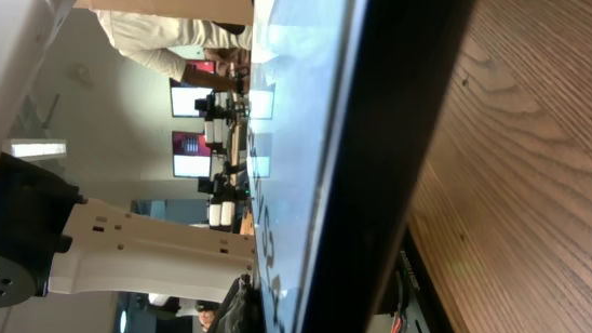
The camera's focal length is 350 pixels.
The scene depth at the spot at [522, 82] is two hundred seventy-nine millimetres.
Checking the spot at [164, 165] against the spot at [572, 187], the farther from the camera turns out to be the spot at [164, 165].
The range from the camera to the spot at [11, 175] is two hundred fifty millimetres.
The 3D distance between the spot at [572, 187] and the spot at [130, 144] comes to four thousand three hundred seventy-one millimetres.
